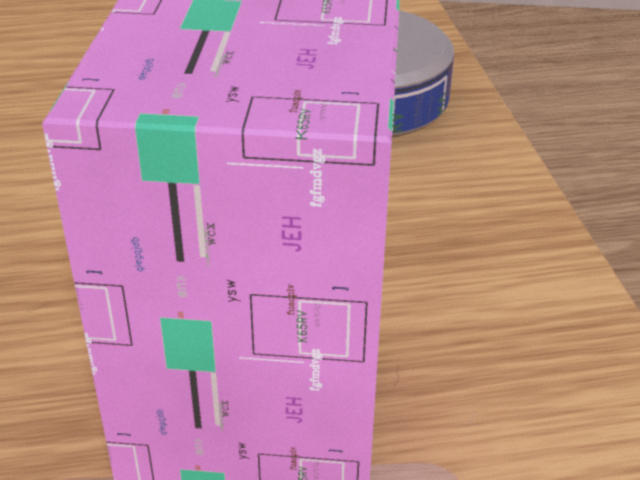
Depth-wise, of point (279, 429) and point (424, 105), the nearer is point (279, 429).
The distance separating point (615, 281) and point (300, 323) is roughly nine inches.
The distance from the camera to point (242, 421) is nine inches.
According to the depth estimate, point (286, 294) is eight inches from the camera.
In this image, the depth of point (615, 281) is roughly fifteen inches.
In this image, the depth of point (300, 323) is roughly eight inches.
